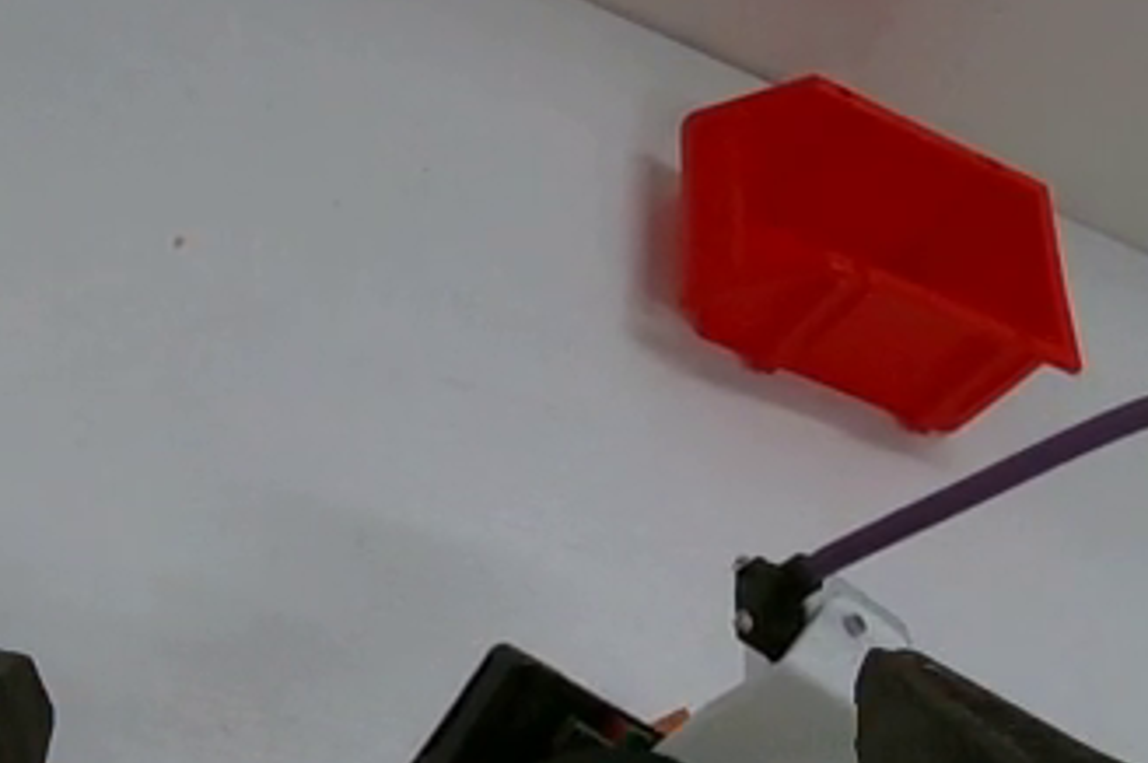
To pick up the red plastic bin located at <810, 271>, how wide is it across in mm?
Answer:
134
Along the viewing direction, how far away is the red plastic bin located at <810, 271> in mm?
Answer:
579
Report the longest visible dimension of the red plastic bin located at <810, 271>. Measure in mm.
Answer:
200
